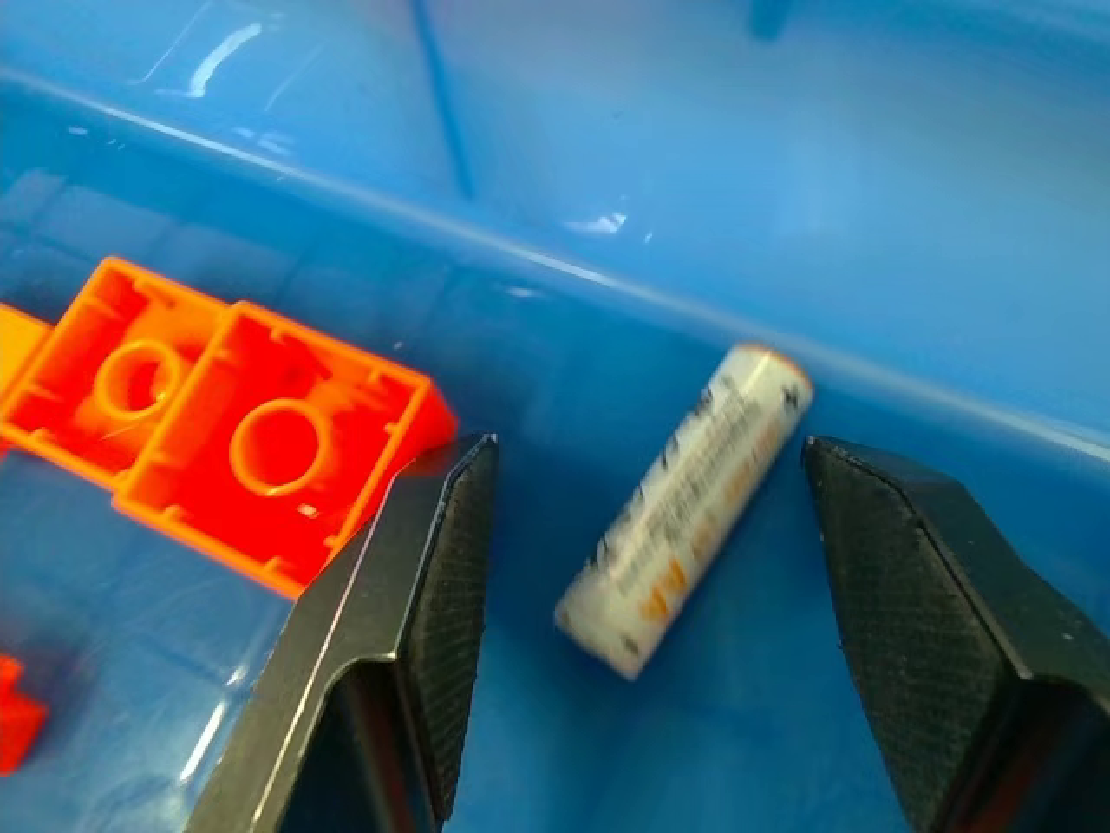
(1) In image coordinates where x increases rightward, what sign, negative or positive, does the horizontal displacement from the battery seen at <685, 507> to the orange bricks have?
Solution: negative
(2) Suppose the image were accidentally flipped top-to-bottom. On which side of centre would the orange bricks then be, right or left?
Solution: left
